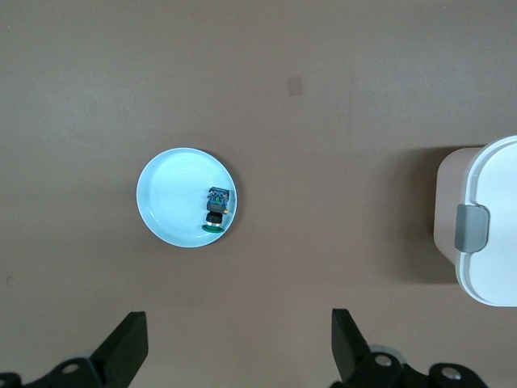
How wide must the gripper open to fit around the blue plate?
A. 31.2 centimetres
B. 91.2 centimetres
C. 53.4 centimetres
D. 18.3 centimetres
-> D.
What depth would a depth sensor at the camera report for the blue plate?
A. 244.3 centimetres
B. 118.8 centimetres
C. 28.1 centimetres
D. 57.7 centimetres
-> D.
